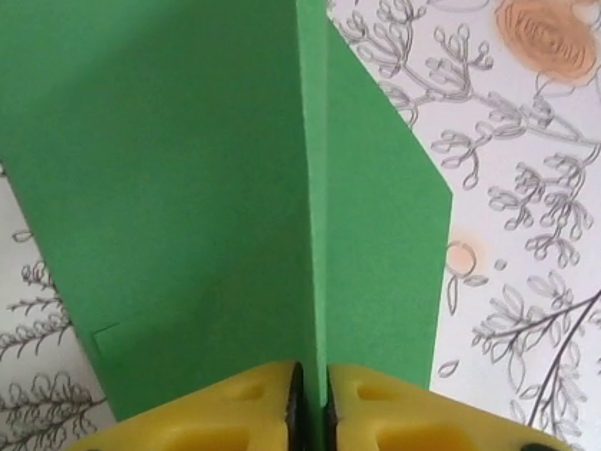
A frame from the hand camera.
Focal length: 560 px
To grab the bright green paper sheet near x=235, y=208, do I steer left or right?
Left
